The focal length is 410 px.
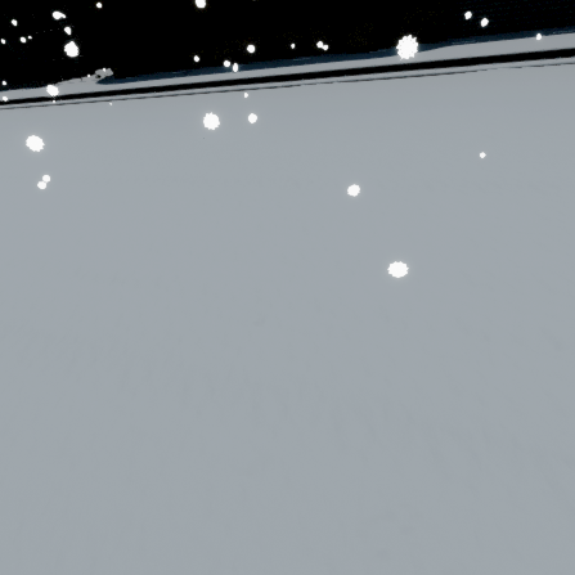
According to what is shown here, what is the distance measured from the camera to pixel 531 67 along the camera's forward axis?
30.5ft

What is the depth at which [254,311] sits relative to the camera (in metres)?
3.95

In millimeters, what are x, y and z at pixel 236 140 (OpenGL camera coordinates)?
(-1040, 3020, -8541)

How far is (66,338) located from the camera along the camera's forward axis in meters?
4.14

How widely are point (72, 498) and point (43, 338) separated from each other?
1.99 meters

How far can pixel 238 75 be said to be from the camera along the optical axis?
13.3 m

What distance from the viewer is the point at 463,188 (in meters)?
5.21

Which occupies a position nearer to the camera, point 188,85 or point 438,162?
point 438,162

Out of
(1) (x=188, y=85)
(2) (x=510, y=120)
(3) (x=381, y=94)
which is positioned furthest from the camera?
(1) (x=188, y=85)

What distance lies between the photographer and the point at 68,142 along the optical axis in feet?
35.7

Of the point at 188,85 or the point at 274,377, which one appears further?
the point at 188,85

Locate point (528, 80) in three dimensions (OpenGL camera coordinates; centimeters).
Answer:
(514, 441, -859)

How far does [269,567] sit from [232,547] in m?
0.25

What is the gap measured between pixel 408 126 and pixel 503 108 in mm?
1773

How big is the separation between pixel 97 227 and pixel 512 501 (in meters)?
6.06

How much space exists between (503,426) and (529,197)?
3283mm

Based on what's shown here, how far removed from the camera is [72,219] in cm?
661

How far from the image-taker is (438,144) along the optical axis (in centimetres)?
656

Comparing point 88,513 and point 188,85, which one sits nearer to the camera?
point 88,513

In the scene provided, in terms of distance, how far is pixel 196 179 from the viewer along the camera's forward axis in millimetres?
7134

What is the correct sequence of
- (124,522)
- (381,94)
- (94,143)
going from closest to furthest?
(124,522), (381,94), (94,143)

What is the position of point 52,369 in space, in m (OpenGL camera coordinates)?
(-2.12, -0.74, -3.80)

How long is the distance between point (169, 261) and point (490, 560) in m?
4.21
